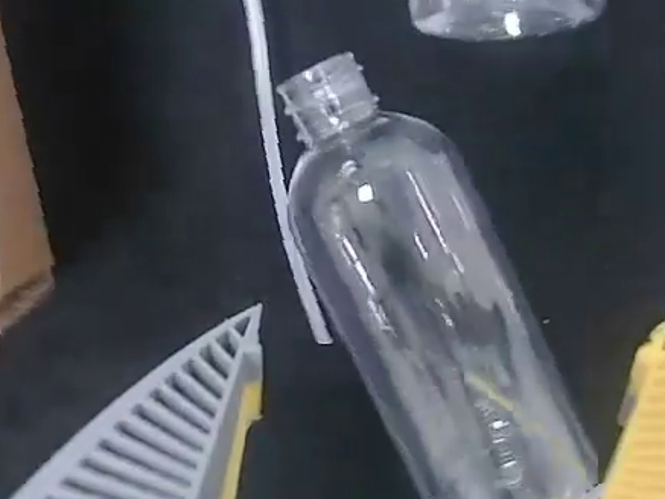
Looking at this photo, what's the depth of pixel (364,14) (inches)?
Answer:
Depth: 6.8 inches.
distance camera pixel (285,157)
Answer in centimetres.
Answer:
17.3 centimetres or so.
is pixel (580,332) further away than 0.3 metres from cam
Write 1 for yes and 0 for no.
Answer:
0
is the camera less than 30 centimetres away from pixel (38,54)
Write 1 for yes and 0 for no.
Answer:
1
